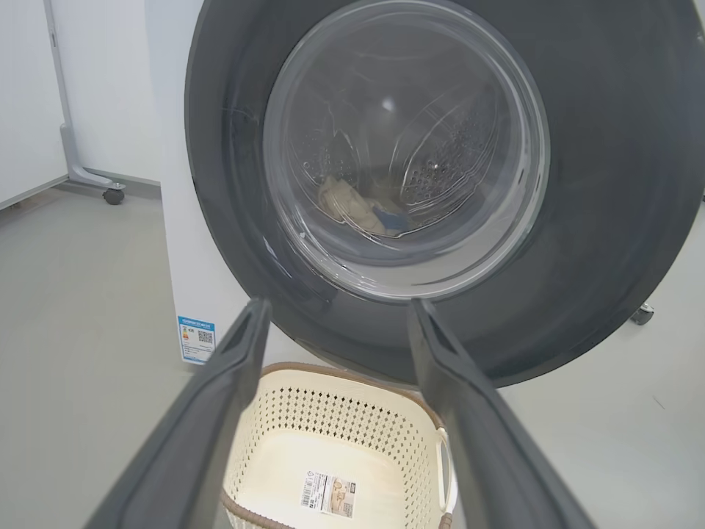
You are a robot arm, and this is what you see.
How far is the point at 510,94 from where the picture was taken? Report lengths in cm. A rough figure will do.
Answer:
Depth: 38 centimeters.
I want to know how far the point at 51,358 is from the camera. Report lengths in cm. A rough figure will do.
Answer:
About 65 centimeters.
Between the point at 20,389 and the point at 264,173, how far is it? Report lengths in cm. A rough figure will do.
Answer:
That's roughly 59 centimeters.
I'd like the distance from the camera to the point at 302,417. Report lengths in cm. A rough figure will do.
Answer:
It's 60 centimeters away.
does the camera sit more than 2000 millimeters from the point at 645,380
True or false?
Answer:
False
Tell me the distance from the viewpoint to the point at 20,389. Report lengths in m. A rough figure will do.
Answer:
About 0.59 meters.
